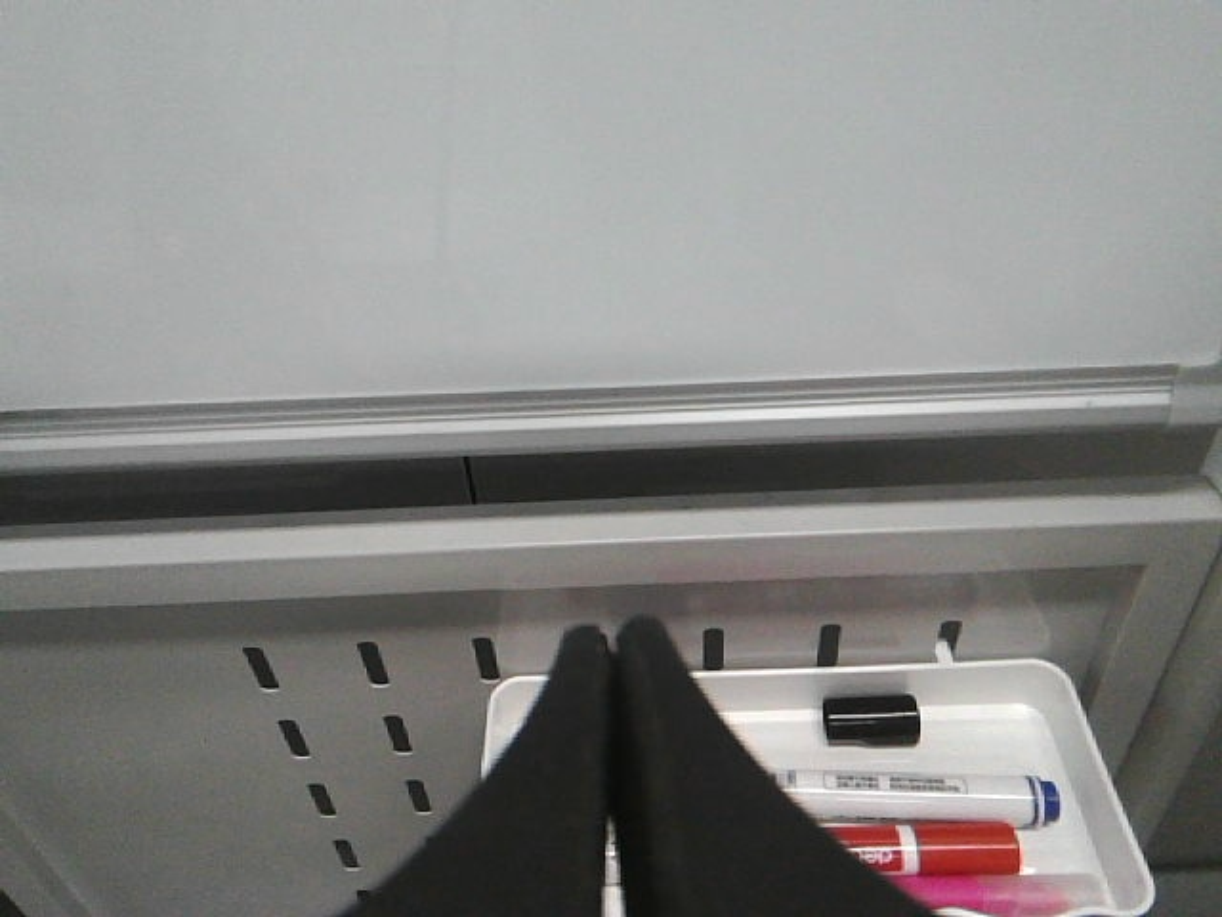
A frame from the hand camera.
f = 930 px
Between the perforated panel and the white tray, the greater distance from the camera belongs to the perforated panel.
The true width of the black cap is 0.02 m.
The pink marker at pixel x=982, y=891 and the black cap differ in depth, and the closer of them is the pink marker.
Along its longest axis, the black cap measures 0.03 m.
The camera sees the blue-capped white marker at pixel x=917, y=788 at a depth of 0.30 m.
